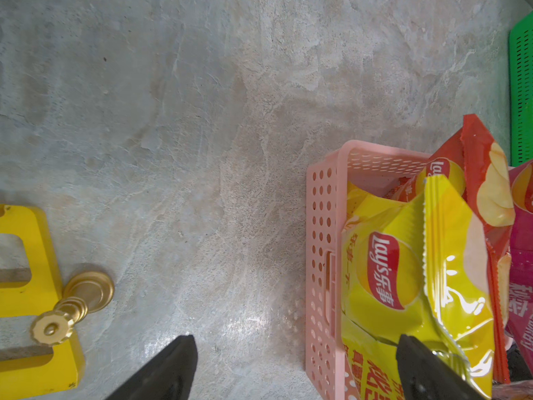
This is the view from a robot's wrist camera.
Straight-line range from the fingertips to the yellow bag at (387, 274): 56 mm.
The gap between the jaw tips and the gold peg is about 151 mm.
